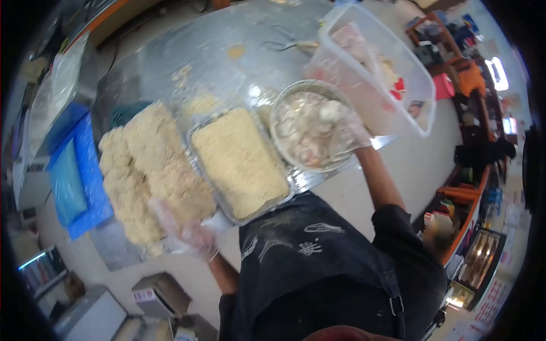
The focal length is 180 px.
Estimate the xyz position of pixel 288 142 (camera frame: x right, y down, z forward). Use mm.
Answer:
(53, -72, 473)

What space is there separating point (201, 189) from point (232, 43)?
0.508m

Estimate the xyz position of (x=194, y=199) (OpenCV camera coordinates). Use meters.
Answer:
(-0.179, 0.073, 0.388)

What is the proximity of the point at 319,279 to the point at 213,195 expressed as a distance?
344 mm

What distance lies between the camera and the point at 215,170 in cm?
47.6

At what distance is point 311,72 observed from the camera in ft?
1.553

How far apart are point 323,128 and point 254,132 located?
0.629ft

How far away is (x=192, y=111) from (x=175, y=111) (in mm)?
64

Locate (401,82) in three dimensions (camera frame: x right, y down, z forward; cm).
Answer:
(47.2, -31.1, 43.4)

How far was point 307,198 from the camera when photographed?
1.548 feet

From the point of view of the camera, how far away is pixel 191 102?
0.485 meters

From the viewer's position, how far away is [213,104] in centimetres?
50.4

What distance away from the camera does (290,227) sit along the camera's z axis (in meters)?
0.325

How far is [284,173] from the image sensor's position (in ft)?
1.603

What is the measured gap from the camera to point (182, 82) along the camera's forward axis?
1.567 feet

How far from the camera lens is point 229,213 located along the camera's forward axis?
1.588 feet

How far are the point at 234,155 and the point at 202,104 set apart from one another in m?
0.200

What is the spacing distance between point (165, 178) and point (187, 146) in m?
0.118
